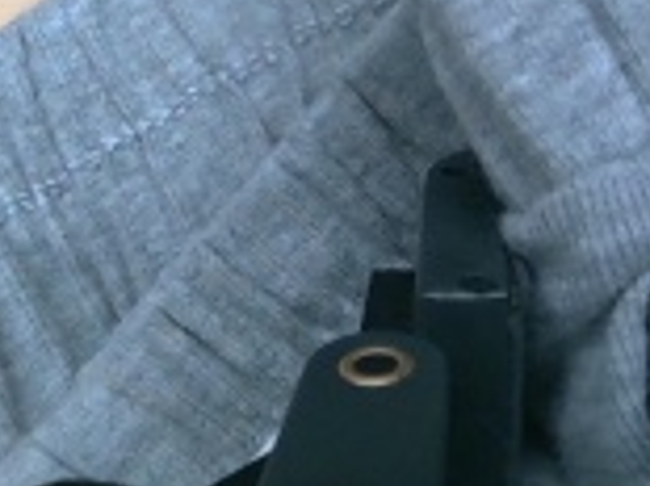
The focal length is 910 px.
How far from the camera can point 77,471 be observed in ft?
0.32

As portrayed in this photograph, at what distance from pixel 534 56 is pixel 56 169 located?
5.6 cm

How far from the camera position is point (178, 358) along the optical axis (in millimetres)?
97

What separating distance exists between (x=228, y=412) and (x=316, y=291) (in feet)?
0.05

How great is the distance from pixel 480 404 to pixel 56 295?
0.05 m

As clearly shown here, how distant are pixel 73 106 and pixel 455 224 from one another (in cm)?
5.0

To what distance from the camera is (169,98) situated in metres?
0.11

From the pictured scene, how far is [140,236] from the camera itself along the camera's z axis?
106 millimetres

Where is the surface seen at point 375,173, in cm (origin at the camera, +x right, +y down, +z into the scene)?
(0.6, -0.7, 9.7)

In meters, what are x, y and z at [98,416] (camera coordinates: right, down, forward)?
(-0.022, 0.017, 0.098)

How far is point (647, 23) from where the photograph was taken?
0.290ft

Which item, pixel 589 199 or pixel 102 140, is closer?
pixel 589 199

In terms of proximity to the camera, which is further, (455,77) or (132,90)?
(132,90)

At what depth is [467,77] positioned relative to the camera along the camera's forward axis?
90 mm

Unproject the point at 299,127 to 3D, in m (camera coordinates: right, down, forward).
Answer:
(-0.002, -0.013, 0.099)

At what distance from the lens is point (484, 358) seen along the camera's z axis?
0.08 m

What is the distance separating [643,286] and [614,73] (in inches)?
0.86

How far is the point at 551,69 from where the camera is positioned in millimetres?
88

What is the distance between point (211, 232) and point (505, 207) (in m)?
0.03

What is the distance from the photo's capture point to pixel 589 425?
0.266 ft
